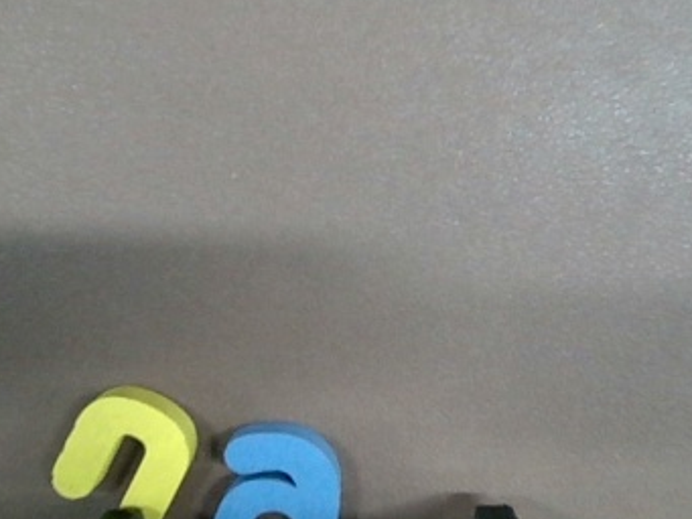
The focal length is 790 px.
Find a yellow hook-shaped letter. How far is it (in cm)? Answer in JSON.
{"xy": [124, 412], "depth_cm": 15.0}
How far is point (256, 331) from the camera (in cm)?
15.8
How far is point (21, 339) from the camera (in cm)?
15.8
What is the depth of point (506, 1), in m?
0.15
